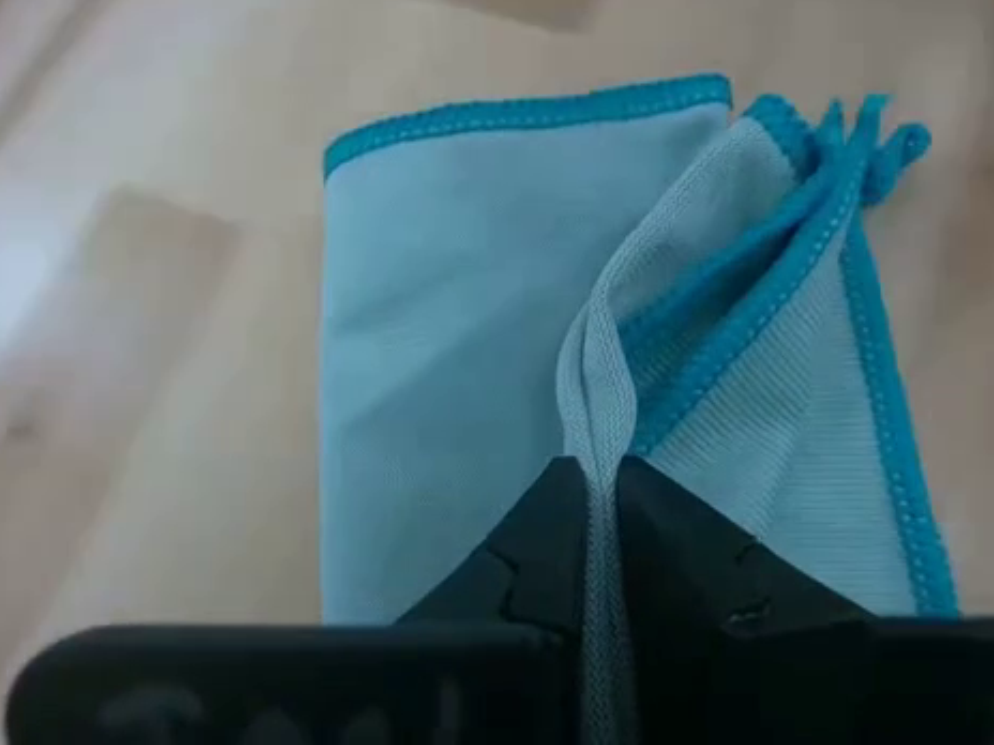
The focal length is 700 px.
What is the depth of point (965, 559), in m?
0.123
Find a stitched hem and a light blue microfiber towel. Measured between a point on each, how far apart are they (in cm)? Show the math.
Stitched hem: at (652, 99), depth ≈ 15.0 cm
Light blue microfiber towel: at (603, 294), depth ≈ 13.2 cm
Offset in the image plane ≈ 4.6 cm
Depth offset = 15.0 - 13.2 = 1.8 cm
Distance = √(offset in the image plane² + depth offset²) = √(4.6² + 1.8²) = 4.9 cm
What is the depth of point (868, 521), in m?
0.125
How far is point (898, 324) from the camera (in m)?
0.137
